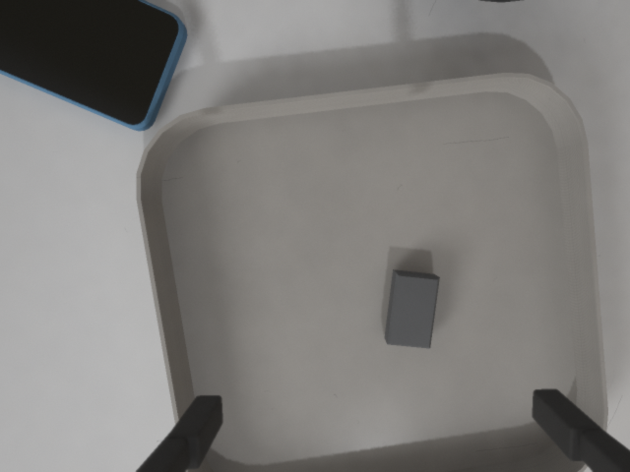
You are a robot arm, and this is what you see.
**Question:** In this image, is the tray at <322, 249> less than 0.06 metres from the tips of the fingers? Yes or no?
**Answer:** no

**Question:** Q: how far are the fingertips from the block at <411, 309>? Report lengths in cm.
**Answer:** It's 10.2 centimetres.

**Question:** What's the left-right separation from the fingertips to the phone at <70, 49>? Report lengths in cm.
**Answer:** Approximately 16.0 centimetres left.

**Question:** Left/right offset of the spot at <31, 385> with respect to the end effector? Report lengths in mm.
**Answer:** From here, 200 millimetres left.

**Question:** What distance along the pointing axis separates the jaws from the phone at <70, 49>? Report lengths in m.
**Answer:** Close to 0.106 metres.

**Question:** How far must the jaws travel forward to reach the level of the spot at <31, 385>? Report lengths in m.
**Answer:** Approximately 0.106 metres.

